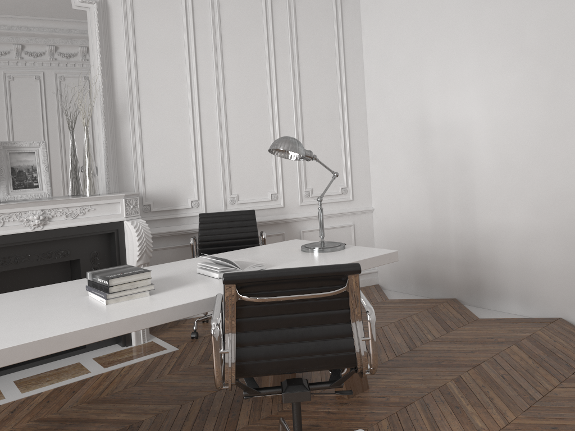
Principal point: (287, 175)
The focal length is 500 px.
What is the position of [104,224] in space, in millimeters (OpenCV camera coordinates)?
(-1333, 360, 3608)

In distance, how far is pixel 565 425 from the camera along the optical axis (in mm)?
2283

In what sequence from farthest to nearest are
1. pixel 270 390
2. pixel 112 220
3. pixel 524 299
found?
pixel 524 299 > pixel 112 220 > pixel 270 390

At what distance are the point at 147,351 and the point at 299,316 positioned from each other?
7.28 ft

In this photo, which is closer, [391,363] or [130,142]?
[391,363]

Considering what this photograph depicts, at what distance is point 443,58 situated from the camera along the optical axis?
14.4ft

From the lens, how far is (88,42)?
395cm

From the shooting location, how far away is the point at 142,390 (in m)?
2.93

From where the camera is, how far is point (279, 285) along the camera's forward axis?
1.73 metres

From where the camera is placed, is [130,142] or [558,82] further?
[130,142]

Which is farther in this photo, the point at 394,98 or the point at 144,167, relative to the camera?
the point at 394,98

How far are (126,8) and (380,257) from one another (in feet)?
9.79

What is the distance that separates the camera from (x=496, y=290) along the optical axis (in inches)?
163

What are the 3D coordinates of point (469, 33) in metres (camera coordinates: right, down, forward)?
(1.53, -1.20, 4.18)

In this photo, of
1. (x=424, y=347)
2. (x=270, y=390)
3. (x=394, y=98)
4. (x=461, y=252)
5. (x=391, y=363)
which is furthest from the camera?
(x=394, y=98)

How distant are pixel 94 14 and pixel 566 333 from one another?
166 inches

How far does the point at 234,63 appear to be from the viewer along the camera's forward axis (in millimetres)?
4537

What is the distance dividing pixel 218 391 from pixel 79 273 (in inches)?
58.1

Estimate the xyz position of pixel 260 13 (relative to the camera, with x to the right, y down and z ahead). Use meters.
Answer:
(-0.25, -1.52, 4.64)

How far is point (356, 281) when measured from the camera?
173 centimetres

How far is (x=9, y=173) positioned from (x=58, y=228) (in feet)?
1.86

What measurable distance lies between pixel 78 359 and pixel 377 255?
7.48 ft

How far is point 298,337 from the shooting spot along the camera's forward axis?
5.83 ft
